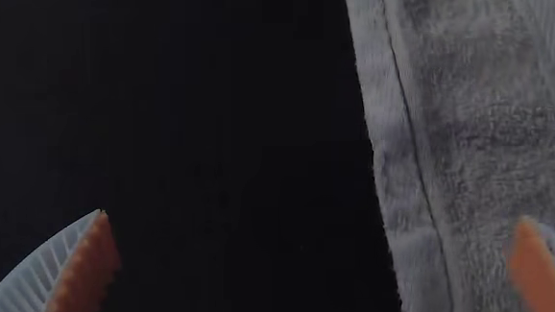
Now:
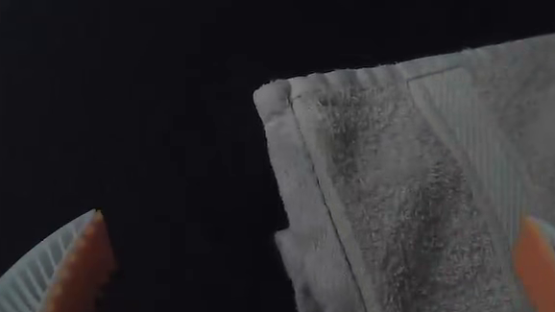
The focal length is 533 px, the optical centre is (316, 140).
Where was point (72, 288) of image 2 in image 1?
on the gripper
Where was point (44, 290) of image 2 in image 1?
on the gripper
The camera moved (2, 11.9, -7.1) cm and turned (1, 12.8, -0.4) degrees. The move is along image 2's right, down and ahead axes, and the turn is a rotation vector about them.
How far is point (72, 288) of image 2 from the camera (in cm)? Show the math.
In image 1: it moves with the camera, so can't triangulate
Depth ≈ 9.1 cm
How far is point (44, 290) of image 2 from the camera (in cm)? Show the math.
In image 1: it moves with the camera, so can't triangulate
Depth ≈ 8.4 cm
